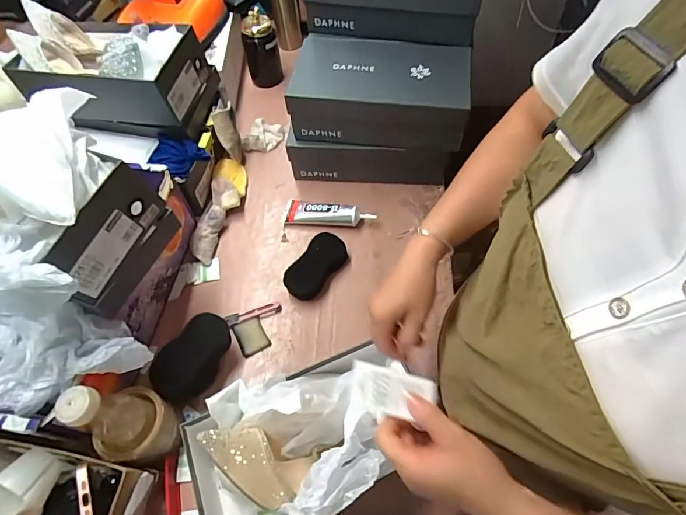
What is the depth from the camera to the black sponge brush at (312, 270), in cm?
70.8
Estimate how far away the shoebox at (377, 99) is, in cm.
72.9
